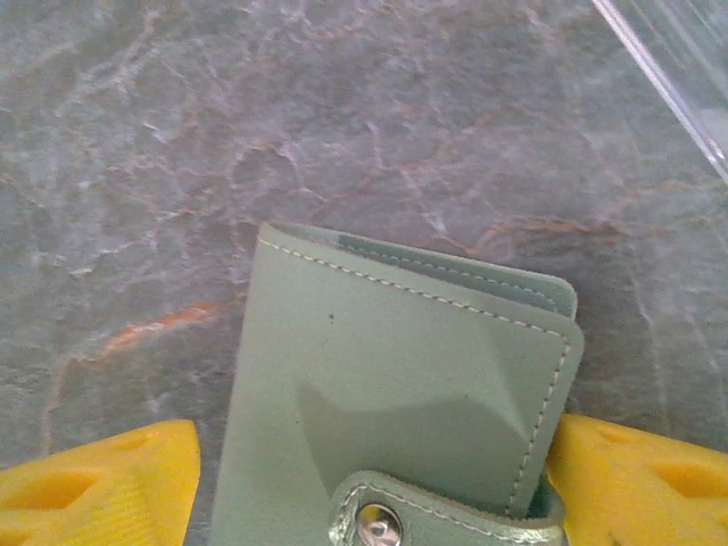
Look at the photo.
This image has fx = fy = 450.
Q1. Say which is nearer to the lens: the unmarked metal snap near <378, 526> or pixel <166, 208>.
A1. The unmarked metal snap near <378, 526>.

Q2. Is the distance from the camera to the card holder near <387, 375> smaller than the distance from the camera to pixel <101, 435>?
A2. Yes.

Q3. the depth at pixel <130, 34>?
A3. 14.7 cm.

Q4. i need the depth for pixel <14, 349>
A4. 17.8 cm.

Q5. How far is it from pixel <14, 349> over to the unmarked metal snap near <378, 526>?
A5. 17.9 cm.

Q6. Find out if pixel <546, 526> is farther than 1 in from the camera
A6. Yes.

